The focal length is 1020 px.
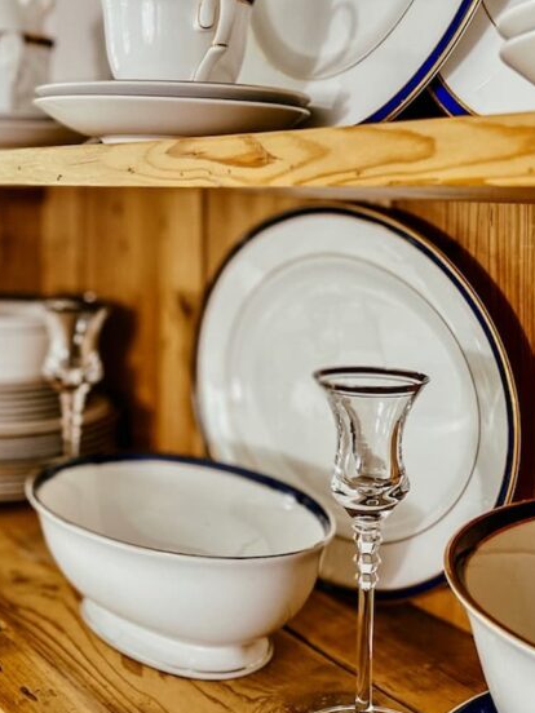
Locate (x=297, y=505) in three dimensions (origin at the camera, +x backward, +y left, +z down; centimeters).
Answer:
(-98, -3, 14)

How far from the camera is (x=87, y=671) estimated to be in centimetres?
90

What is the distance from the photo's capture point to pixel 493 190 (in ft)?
2.26

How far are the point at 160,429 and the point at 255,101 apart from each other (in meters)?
0.72

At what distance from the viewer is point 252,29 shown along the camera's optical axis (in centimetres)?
97

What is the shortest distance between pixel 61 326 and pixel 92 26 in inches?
16.6

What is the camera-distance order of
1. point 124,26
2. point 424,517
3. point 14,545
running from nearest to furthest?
point 124,26, point 424,517, point 14,545

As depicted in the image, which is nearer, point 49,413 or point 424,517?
point 424,517

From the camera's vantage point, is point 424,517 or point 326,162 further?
point 424,517

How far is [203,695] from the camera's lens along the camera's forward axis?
0.86 m

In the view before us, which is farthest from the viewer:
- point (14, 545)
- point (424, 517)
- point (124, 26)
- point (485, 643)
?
point (14, 545)

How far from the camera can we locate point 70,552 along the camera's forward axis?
925 millimetres

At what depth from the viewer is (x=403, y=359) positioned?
940mm

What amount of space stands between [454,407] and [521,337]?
9 cm

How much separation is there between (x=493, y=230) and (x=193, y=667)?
0.45 metres

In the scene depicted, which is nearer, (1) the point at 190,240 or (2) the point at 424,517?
(2) the point at 424,517

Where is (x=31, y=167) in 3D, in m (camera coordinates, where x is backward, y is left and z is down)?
(-0.85, 0.20, -0.16)

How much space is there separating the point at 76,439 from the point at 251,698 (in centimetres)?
51

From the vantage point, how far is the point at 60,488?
106 centimetres

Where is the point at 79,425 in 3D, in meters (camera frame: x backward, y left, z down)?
(-1.28, 0.23, 0.08)

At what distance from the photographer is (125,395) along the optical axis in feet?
4.72

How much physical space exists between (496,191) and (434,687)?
0.42 metres

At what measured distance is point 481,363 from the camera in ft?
2.83
